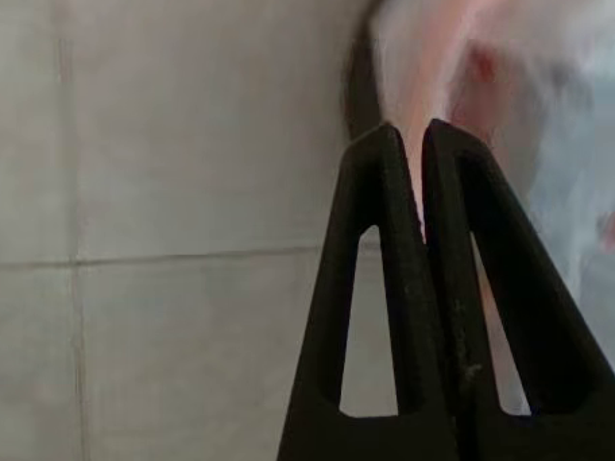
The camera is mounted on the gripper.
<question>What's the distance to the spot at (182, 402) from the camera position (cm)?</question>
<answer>49.0 centimeters</answer>
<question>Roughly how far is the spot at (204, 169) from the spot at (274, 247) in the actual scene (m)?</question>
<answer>0.058 meters</answer>
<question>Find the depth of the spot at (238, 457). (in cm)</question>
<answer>50.8 centimeters</answer>
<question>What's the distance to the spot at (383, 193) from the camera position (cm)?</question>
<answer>11.1 centimeters</answer>
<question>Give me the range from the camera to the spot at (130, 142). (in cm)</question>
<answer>44.8 centimeters</answer>
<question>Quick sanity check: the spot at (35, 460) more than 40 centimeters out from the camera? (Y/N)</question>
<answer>Y</answer>
